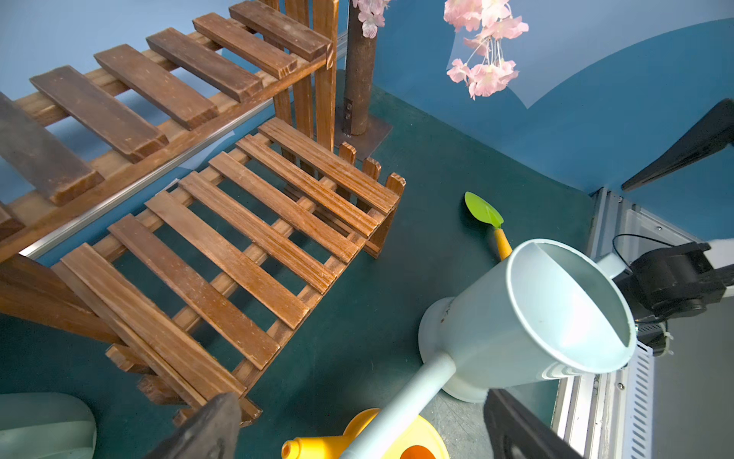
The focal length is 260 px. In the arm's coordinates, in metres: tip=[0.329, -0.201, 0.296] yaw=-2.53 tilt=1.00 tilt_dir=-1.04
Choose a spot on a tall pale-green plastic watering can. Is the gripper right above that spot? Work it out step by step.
Tall pale-green plastic watering can: pixel (483, 338)
Going straight down, the gripper lands at: (336, 398)
Error right in the image ≈ 0.139 m
Error up in the image ≈ 0.047 m
Image right, in the arm's axes = (cos(yaw), sin(yaw)) = (cos(-2.53), sin(-2.53)) = (-0.819, -0.574)
Image up, in the arm's axes = (-sin(yaw), cos(yaw)) = (0.574, -0.819)
Move = error right · image right + error up · image up = 0.139 · (-0.819, -0.574) + 0.047 · (0.574, -0.819) = (-0.087, -0.118) m
New position = tip + move = (0.329, -0.201) + (-0.087, -0.118) = (0.242, -0.319) m
Length of the move = √((-0.087)² + (-0.118)²) = 0.147 m
Lined up (within 0.02 m)? 0.147 ≥ 0.02, so no
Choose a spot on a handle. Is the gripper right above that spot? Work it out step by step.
Handle: pixel (503, 246)
Going straight down, the gripper lands at: (336, 398)
Error right in the image ≈ 0.284 m
Error up in the image ≈ 0.219 m
Image right, in the arm's axes = (cos(yaw), sin(yaw)) = (cos(-2.53), sin(-2.53)) = (-0.819, -0.574)
Image up, in the arm's axes = (-sin(yaw), cos(yaw)) = (0.574, -0.819)
Move = error right · image right + error up · image up = 0.284 · (-0.819, -0.574) + 0.219 · (0.574, -0.819) = (-0.107, -0.342) m
New position = tip + move = (0.329, -0.201) + (-0.107, -0.342) = (0.222, -0.543) m
Length of the move = √((-0.107)² + (-0.342)²) = 0.358 m
Lined up (within 0.02 m)? 0.358 ≥ 0.02, so no
